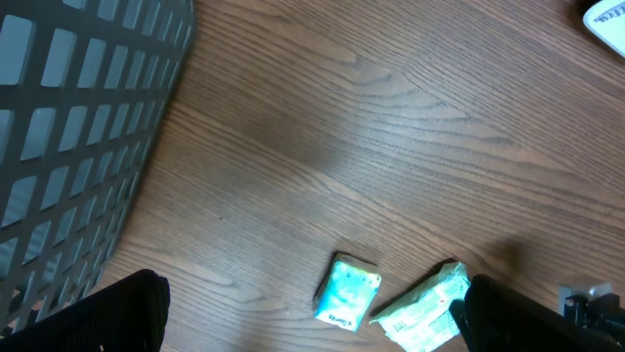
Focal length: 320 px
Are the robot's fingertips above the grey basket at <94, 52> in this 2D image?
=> no
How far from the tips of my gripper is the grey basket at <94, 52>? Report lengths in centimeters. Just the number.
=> 16.0
